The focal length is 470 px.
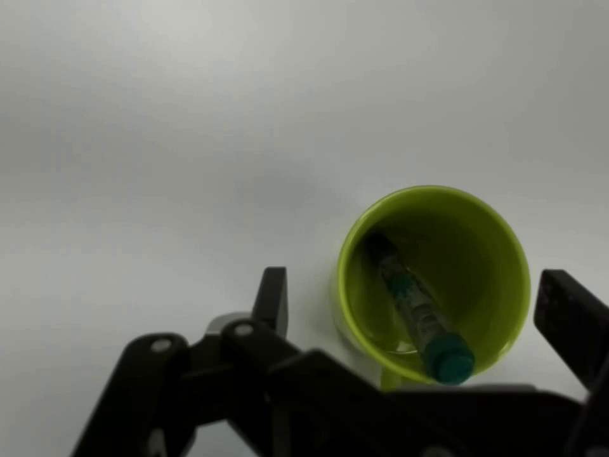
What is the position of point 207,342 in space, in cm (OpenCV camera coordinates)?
(-2.5, 2.9, 12.1)

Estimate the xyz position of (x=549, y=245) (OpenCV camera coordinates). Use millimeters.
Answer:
(158, 11, 294)

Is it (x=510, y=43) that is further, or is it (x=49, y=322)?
(x=510, y=43)

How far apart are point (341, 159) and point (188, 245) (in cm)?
11.3

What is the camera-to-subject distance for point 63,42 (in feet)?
1.089

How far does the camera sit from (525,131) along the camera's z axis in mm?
311

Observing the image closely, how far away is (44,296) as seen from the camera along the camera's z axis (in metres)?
0.293

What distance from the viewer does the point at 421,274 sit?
28.1 centimetres

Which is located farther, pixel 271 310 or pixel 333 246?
pixel 333 246

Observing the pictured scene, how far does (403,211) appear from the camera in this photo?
24.0 cm

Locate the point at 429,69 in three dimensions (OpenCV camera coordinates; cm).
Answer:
(8.7, -11.1, 32.2)

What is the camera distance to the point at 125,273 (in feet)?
0.968

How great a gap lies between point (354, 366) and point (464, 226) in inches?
4.36

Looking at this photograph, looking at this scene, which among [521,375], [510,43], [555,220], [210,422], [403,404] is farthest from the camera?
[510,43]

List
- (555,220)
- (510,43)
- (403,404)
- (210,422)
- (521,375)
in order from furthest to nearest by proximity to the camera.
(510,43)
(555,220)
(521,375)
(210,422)
(403,404)

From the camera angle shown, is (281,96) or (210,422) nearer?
(210,422)

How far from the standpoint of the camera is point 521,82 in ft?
1.045

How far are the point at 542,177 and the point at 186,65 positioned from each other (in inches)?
9.96

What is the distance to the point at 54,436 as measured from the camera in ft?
0.901

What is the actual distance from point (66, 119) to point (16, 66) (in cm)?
5.4

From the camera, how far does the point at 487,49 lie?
32.4 centimetres

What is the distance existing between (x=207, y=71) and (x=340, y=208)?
0.133 meters

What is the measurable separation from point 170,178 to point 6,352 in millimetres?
141
